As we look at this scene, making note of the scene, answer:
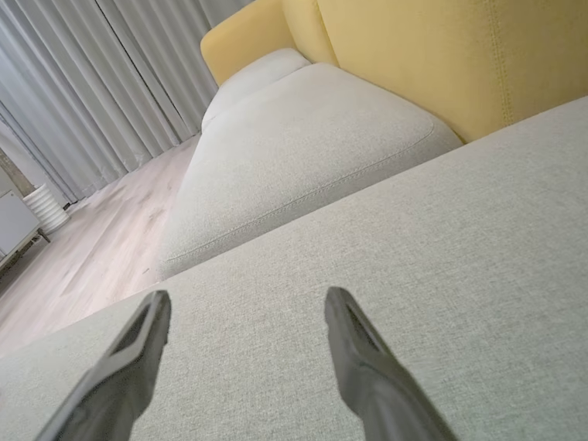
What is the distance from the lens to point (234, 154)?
2.879 ft

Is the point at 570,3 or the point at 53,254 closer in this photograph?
the point at 570,3

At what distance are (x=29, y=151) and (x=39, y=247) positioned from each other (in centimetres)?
130.3

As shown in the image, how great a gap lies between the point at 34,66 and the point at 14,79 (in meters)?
0.240

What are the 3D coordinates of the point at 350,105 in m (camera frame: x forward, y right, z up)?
(0.810, 0.108, 0.223)

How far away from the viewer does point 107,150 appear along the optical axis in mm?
3708

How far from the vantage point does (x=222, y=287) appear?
39.6 cm

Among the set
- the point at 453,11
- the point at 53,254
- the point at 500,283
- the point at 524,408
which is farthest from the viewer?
the point at 53,254

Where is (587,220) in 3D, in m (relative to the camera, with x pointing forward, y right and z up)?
(0.278, 0.194, -0.001)

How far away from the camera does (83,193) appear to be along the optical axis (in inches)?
150.84

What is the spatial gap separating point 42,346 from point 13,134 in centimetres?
396.8

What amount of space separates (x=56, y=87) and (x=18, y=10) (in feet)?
2.123

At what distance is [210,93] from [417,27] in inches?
126.50

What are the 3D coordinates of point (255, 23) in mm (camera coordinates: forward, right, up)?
(2687, -263, 1295)

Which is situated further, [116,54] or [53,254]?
[116,54]

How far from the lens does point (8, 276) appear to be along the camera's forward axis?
2.578 m

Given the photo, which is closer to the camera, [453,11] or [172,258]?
[453,11]

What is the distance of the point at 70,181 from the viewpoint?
12.368ft

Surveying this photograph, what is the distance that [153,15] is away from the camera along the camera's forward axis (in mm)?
3318

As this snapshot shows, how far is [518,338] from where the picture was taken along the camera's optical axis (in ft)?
0.730

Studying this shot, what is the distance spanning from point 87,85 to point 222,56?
59.24 inches

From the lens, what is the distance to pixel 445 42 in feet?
1.996

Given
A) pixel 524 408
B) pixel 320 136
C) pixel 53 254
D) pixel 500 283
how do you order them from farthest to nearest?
1. pixel 53 254
2. pixel 320 136
3. pixel 500 283
4. pixel 524 408
